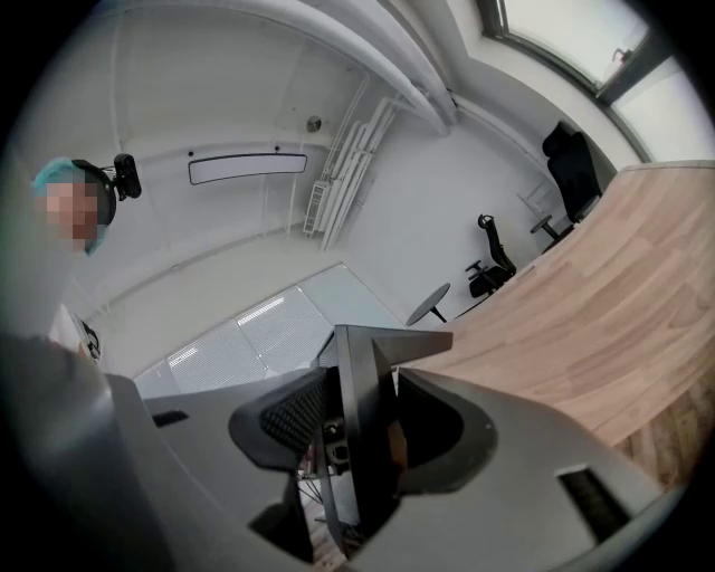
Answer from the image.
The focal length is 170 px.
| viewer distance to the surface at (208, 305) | 1.91 meters |
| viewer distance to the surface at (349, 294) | 3.07 meters |
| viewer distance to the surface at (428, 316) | 3.00 meters |
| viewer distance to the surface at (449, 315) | 2.67 meters |
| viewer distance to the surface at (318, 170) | 2.54 meters |
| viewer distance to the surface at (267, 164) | 1.39 meters |
